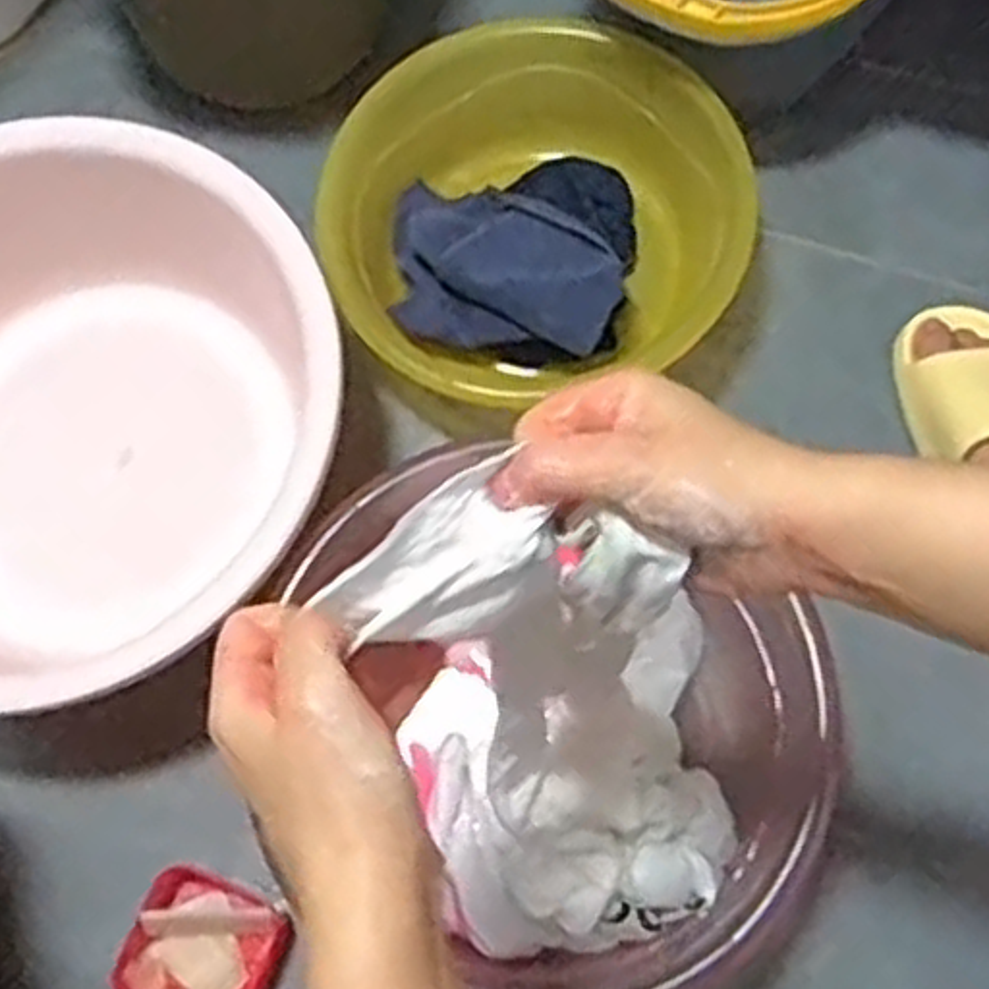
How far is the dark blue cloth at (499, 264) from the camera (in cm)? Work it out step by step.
Opposite edges: (392, 253), (636, 253)
True size ≈ 17.7 cm
Size in the image = 636 - 392 = 244 px
Focal length ≈ 1250 px
Distance from the camera = focal length × true size / size in the image = 1250 × 17.7 / 244 = 90.7 cm
